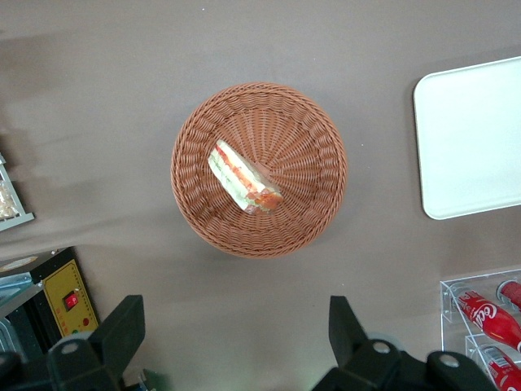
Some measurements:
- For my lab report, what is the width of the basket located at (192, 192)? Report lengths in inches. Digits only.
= 11.4
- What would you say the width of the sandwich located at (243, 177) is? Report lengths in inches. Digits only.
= 2.3
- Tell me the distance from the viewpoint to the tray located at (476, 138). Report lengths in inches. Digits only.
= 22.4
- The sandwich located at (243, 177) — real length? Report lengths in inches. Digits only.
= 5.6
